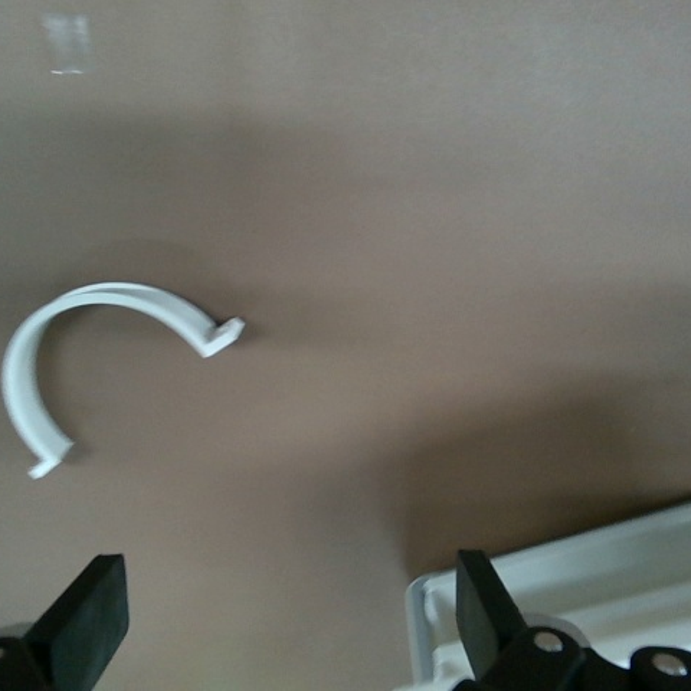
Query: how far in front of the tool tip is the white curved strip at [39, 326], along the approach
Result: 8.5 in
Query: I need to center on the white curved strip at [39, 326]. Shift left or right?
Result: left
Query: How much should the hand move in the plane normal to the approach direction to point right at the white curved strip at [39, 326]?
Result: 7.3 in left, 2.4 in up
